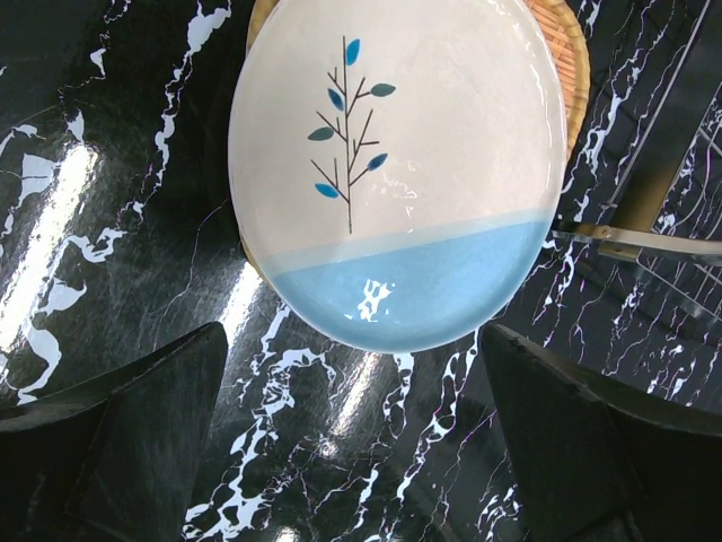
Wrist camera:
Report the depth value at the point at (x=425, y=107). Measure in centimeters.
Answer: 22.6 cm from the camera.
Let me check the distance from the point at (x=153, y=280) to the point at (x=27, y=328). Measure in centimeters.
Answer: Roughly 6.4 cm.
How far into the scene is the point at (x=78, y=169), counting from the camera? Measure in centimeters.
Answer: Roughly 21.5 cm.
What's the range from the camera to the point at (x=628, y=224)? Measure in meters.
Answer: Somewhere near 0.292 m.
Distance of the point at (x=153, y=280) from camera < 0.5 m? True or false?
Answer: True
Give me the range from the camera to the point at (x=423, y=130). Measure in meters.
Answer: The point at (x=423, y=130) sits about 0.229 m away.
